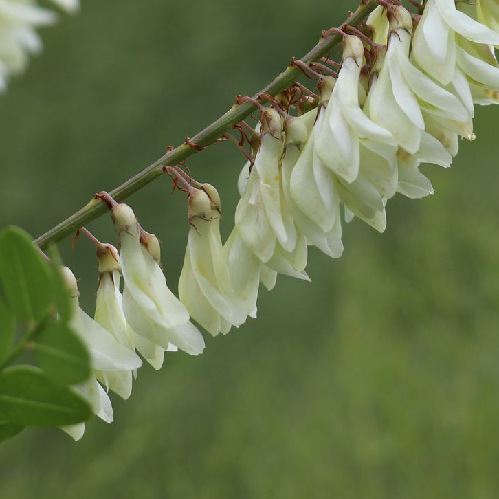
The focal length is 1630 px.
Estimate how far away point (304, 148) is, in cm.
19.0
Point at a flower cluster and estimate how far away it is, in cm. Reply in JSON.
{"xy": [331, 147], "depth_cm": 18.4}
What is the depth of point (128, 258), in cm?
19.7
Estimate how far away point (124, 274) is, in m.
0.196
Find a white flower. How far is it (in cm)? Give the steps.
Pixel: (99, 359)
Endpoints: (64, 266), (107, 422)
Apparent size = sqrt((107 - 64)^2 + (422 - 266)^2) = 162 px
Actual size: about 1.9 cm
Distance = focal length * actual size / apparent size = 1630 * 1.9 / 162 = 19.1 cm
